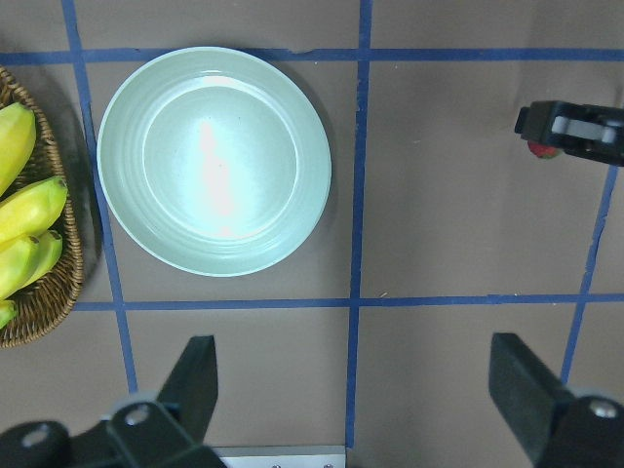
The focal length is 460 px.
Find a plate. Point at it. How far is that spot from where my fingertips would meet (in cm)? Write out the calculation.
Where the fingertips would meet: at (352, 343), depth: about 15.9 cm
Plate: at (215, 161), depth: about 40.4 cm
Ahead = object depth - fingertip depth = 40.4 - 15.9 = 24.5 cm
Right of the fingertips: about -10.3 cm
Down from the fingertips: about -10.2 cm
Total distance = sqrt(ahead^2 + right^2 + down^2) = sqrt(24.5^2 + (-10.3)^2 + (-10.2)^2) = 28.5 cm
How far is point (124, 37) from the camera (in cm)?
37.2
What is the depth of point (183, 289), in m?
0.457
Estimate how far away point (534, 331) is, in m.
0.489
